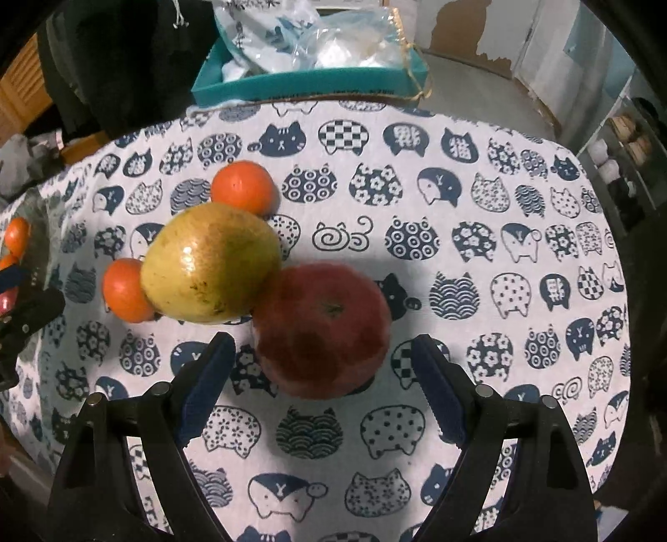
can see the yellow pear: Yes
